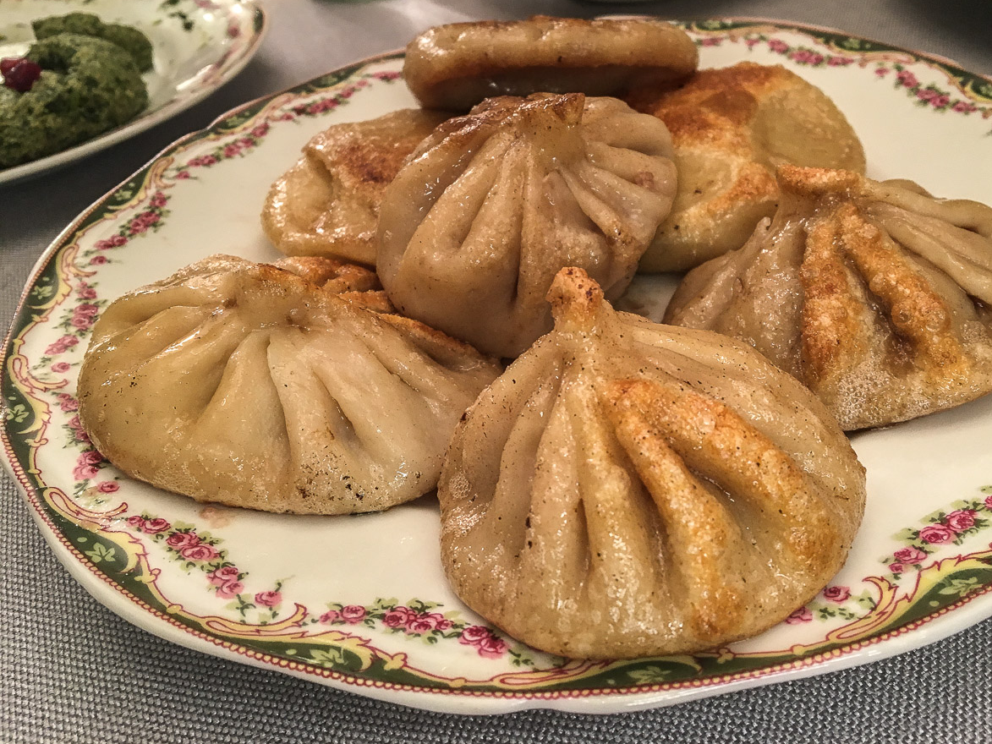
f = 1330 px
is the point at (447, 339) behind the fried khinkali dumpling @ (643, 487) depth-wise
Yes.
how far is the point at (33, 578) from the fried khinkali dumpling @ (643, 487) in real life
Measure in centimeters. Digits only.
13.4
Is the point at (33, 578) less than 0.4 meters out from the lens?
Yes.
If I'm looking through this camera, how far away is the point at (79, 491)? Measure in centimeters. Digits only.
26.5
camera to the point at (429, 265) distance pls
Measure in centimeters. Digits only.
28.8
